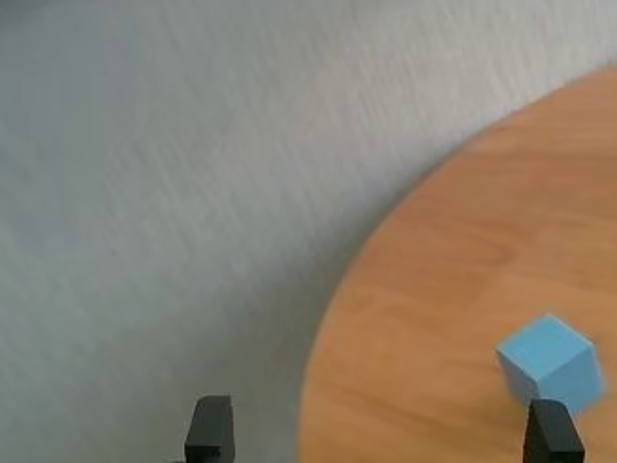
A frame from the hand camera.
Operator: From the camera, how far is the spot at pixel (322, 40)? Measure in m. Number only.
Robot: 0.500
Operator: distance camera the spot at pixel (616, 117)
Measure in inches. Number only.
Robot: 19.7
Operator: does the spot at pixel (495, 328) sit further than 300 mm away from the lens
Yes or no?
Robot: yes
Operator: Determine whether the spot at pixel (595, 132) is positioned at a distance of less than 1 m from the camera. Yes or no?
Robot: yes
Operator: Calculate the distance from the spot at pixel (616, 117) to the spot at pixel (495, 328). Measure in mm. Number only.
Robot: 212
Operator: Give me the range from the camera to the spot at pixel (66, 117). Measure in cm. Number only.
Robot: 46.9
